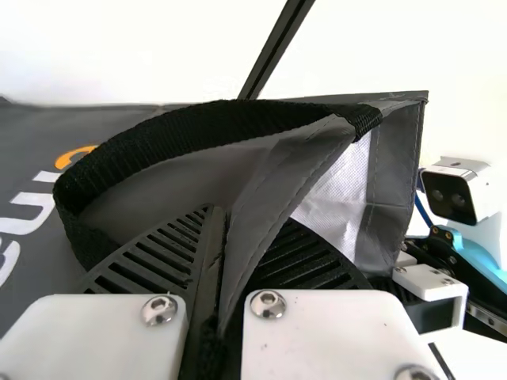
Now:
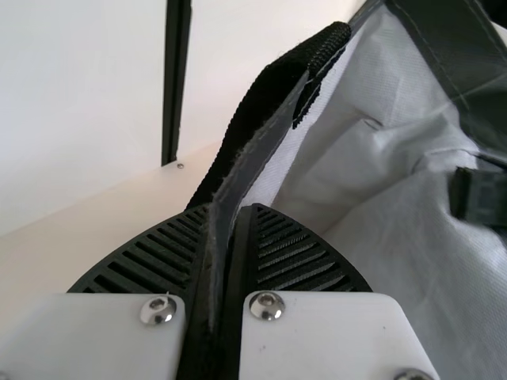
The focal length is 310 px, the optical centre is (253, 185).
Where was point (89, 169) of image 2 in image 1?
[151, 97]
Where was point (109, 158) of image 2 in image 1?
[178, 92]
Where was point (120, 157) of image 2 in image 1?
[189, 96]
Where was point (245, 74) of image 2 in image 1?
[358, 51]
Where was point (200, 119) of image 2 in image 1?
[288, 86]
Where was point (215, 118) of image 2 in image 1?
[301, 90]
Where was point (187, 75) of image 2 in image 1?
[305, 25]
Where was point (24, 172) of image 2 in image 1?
[80, 69]
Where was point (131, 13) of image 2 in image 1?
out of view
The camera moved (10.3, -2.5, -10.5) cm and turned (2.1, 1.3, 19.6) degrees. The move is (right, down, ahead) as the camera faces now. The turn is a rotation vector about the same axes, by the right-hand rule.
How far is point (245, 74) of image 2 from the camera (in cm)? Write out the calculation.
In image 1: (358, 51)
Lens distortion: small
Corrected for the turn = (358, 51) rotated by (-2.1, -1.3, -19.6) degrees = (301, 39)
Disparity in x = 301 − 245 = 56 px
Pixels from centre = 301 − 253 = 48 px
Depth = (focal length × move right − pixels from centre × move ahead) ÷ disparity = (310 × 10.3 − 48 × (-10.5)) ÷ 56 = (3193 − (-504)) ÷ 56 = 3697 ÷ 56 = 66.0 cm
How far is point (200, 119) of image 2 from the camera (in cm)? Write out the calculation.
In image 1: (288, 86)
Lens distortion: small
Corrected for the turn = (288, 86) rotated by (-2.1, -1.3, -19.6) degrees = (248, 94)
Disparity in x = 248 − 200 = 48 px
Pixels from centre = 248 − 253 = -5 px
Depth = (focal length × move right − pixels from centre × move ahead) ÷ disparity = (310 × 10.3 − (-5) × (-10.5)) ÷ 48 = (3193 − 52.5) ÷ 48 = 3140.5 ÷ 48 = 65.4 cm
